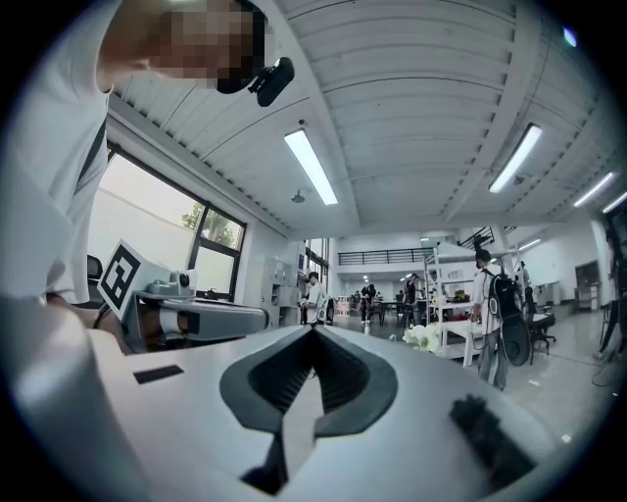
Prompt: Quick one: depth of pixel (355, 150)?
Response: ~5.3 ft.

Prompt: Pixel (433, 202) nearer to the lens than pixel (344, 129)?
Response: No.

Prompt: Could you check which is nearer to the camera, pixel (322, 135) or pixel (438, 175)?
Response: Pixel (322, 135).

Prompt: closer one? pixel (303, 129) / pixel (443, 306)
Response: Pixel (303, 129).

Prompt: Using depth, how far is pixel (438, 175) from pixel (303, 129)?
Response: ~6.8 ft.

